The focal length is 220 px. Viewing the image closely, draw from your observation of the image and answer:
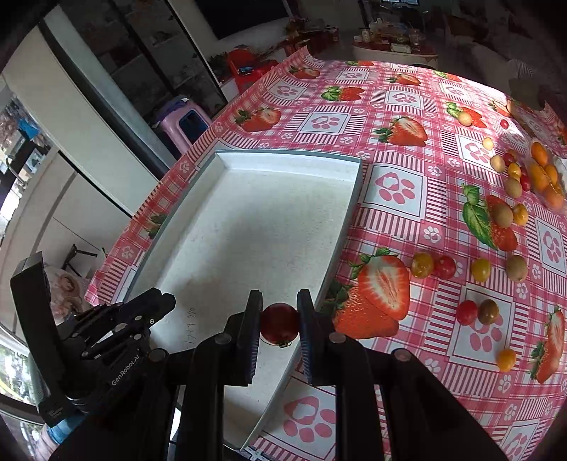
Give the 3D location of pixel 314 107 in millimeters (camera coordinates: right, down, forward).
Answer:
(68, -251, 345)

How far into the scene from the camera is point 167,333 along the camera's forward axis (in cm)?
20.8

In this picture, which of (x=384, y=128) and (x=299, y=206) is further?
(x=384, y=128)

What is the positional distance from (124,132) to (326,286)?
4.216 feet

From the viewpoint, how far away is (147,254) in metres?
0.241

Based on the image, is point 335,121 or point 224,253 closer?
point 224,253

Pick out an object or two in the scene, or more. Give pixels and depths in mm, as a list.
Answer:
- red tomato (279, 323): 102 mm
- strawberry tablecloth (390, 199): 207 mm

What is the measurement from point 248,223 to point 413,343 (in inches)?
8.18

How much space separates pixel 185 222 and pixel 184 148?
1211 millimetres

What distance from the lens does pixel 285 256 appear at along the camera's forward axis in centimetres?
21.1

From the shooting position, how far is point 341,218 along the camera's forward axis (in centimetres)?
21.3

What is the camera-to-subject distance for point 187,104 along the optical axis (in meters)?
1.097

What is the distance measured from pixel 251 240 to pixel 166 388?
0.188 meters

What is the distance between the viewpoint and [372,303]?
168mm

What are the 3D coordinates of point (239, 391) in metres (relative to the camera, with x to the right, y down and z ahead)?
(-0.035, 0.133, 0.160)

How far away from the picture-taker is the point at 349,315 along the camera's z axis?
0.169 metres

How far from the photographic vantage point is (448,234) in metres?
0.168

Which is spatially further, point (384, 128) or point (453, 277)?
point (384, 128)
